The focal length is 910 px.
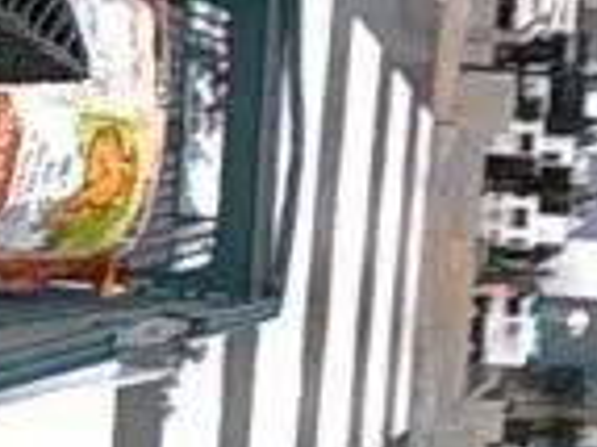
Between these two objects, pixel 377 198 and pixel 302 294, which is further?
pixel 377 198

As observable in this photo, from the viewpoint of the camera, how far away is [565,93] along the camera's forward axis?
9.894 meters

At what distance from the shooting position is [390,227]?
210.34 inches

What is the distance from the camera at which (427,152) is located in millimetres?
6458

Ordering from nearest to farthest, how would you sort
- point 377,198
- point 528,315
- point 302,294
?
point 302,294, point 377,198, point 528,315

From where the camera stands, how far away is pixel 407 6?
5.330 m

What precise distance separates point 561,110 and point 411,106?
15.944 ft

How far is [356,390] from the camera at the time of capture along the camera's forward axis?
4748 mm

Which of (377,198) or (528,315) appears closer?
(377,198)

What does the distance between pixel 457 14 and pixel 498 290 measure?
11.270 ft

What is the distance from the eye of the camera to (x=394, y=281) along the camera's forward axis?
5.540m

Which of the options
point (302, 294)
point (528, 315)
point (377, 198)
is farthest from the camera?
point (528, 315)

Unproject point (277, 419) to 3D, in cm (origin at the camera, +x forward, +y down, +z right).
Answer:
(348.7, 76.1, -7.4)

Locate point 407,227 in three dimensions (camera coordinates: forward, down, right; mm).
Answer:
(5824, 30, 710)

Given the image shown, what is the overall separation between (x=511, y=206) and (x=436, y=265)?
244.4 centimetres

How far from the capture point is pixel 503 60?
720.8cm

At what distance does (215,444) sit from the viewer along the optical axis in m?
2.910

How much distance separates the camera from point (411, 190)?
19.149 feet

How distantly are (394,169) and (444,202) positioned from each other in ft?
5.865

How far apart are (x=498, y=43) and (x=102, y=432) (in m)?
6.728

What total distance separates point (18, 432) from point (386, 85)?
4.553 m

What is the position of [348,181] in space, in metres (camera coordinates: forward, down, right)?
(4.330, -0.191, 0.249)
